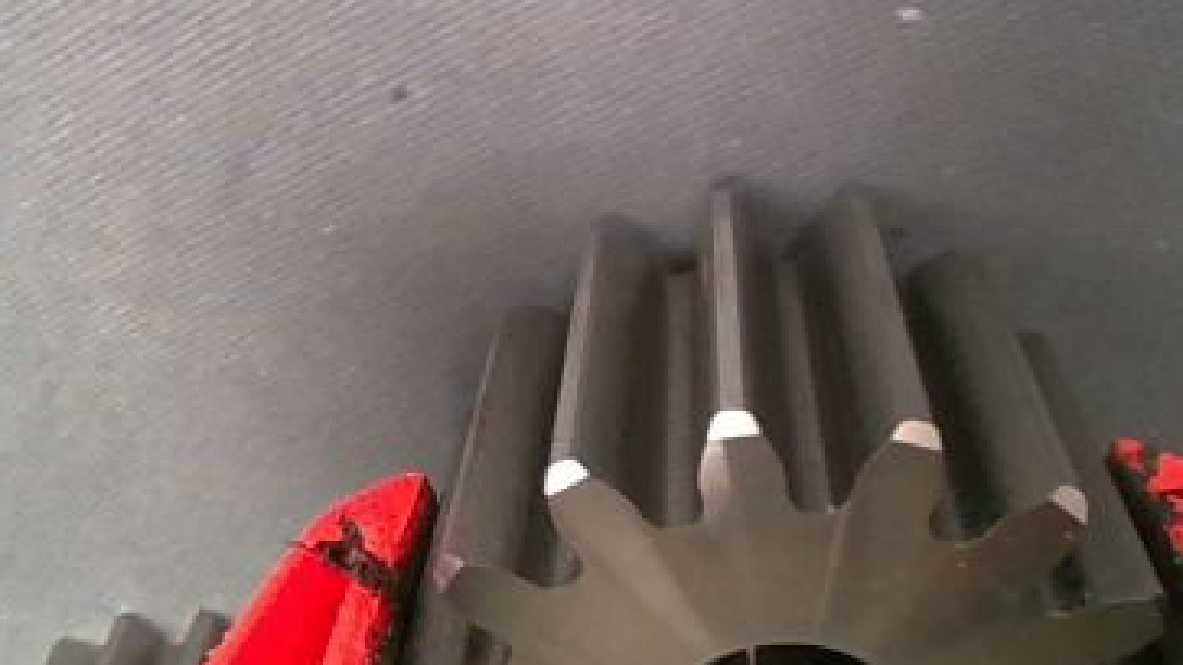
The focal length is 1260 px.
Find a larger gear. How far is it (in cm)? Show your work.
Pixel: (783, 624)
Edges: (431, 573), (1152, 573)
Size in the image = 1152 − 431 = 721 px
Actual size ≈ 4.3 cm
Depth = focal length × actual size ÷ size in the image = 1260 × 4.3 ÷ 721 = 7.5 cm
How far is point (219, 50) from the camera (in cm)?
9.1
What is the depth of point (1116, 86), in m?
0.091
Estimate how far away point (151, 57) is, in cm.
9.1
